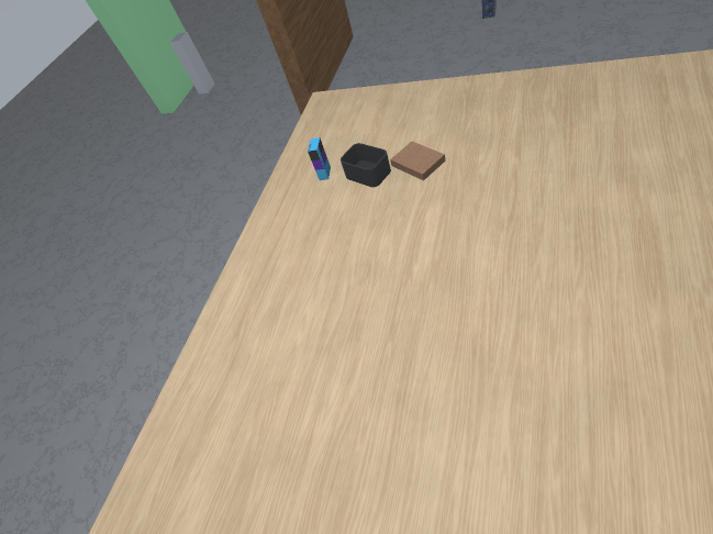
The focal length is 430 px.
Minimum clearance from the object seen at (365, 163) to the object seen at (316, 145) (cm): 3.3 cm
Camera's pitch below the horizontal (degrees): 51 deg
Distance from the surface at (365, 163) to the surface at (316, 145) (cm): 10.0 cm
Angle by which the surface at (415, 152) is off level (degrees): 0 deg
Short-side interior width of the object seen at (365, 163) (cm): 4.9 cm
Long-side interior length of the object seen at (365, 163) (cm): 7.0 cm
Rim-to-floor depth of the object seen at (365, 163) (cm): 3.7 cm
